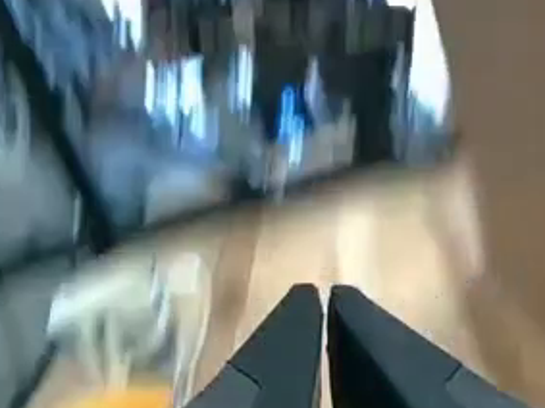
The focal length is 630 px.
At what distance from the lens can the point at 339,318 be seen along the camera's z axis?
0.090 metres

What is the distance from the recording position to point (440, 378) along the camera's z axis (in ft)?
0.231

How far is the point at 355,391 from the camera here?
0.270 ft

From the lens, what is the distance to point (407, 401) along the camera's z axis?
6.5 cm

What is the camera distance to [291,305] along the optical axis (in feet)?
0.310

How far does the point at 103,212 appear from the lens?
2.455ft
